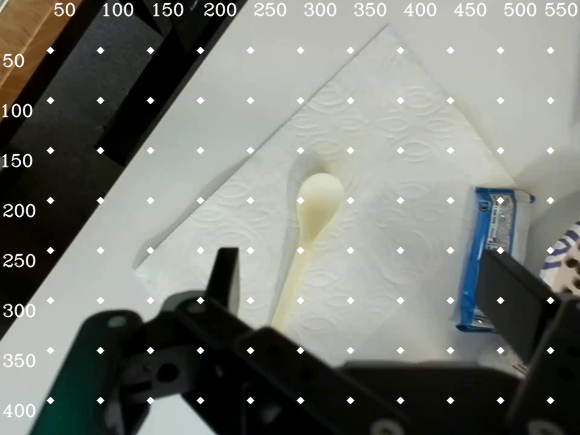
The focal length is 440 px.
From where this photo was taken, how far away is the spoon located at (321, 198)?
36 cm

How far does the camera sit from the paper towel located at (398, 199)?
37 cm

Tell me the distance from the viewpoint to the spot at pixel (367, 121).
36 cm

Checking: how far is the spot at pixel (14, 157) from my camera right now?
97 cm

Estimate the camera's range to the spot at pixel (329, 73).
35 cm

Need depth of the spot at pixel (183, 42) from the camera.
69 cm

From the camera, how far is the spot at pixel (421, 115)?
36 cm

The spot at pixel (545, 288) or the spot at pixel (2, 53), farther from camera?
the spot at pixel (2, 53)

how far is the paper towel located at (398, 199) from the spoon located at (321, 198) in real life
7 cm

